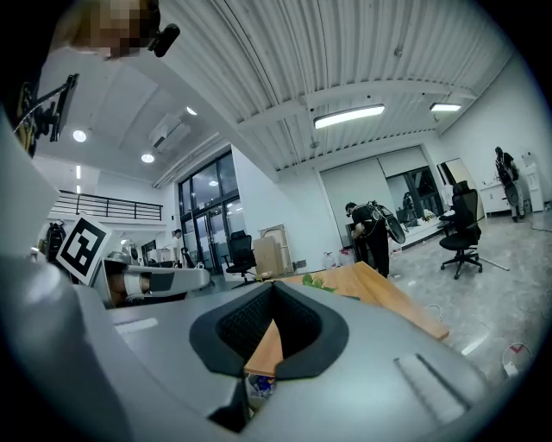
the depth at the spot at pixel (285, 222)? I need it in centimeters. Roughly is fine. 338 cm.
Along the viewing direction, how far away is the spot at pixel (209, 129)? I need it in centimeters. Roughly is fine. 375 cm.
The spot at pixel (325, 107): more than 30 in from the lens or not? Yes.
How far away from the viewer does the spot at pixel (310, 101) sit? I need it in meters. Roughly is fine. 1.33 m.
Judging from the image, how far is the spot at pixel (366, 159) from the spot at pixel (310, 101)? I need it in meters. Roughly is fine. 2.66 m.
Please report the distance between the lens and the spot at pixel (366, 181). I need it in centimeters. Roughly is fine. 300 cm.
